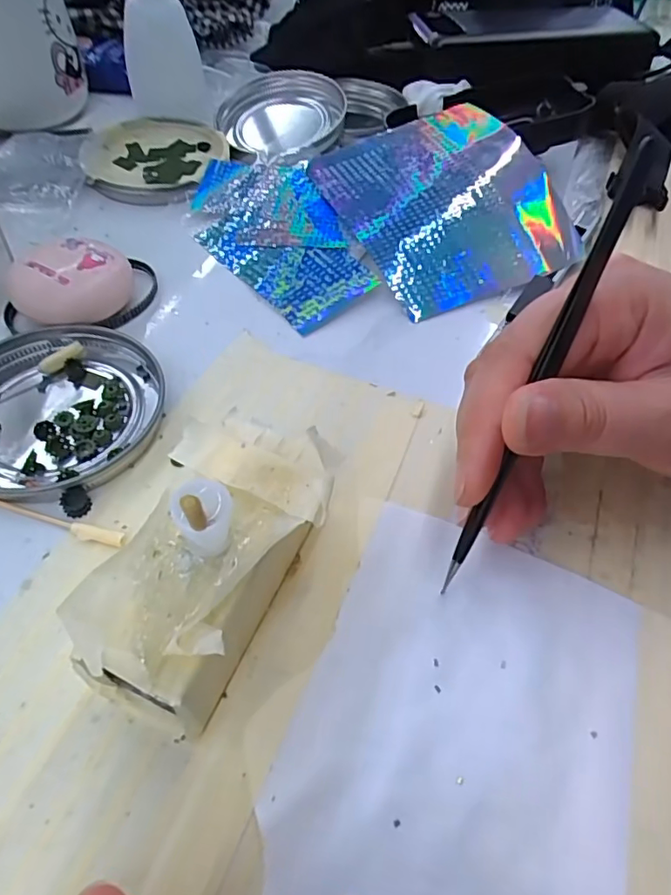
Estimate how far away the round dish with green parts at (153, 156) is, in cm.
32.2
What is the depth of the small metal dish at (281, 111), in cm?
33.6
